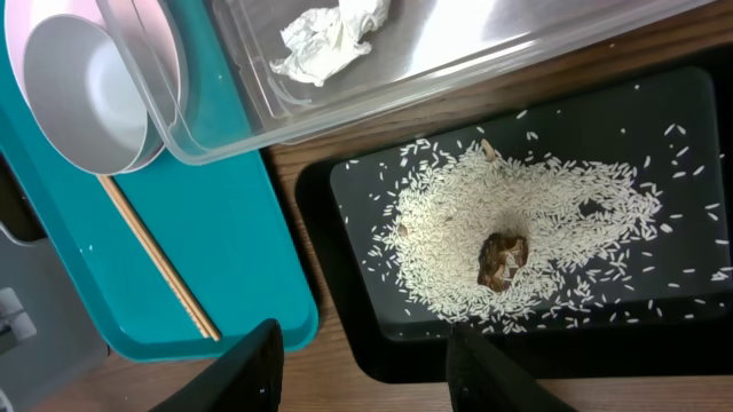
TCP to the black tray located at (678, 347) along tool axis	4 inches.
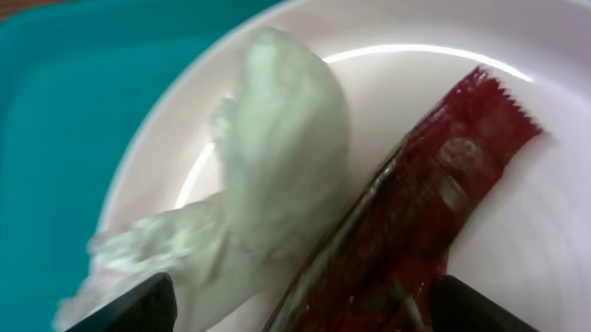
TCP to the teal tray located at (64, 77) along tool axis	3 inches.
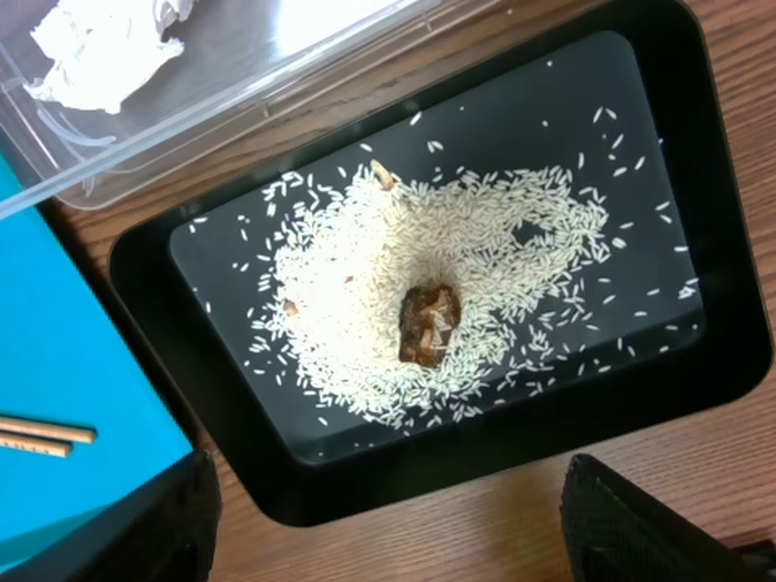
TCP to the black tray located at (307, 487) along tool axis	7 inches.
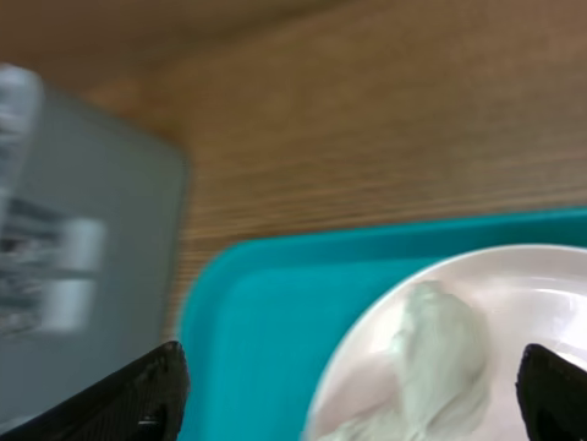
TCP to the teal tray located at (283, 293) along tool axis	5 inches.
